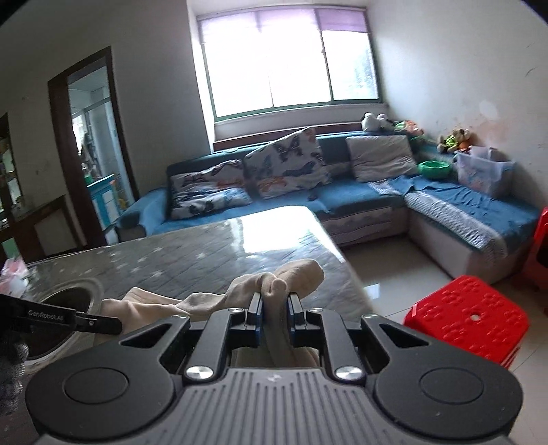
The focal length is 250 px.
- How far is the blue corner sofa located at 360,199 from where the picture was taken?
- 5.3 feet
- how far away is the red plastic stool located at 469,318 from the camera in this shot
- 1.5 feet
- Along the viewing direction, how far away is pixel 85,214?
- 7.4 feet
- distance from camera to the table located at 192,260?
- 1.7 feet
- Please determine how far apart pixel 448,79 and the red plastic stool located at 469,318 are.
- 7.1 feet
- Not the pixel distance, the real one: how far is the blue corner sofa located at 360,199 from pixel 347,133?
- 3.2 feet
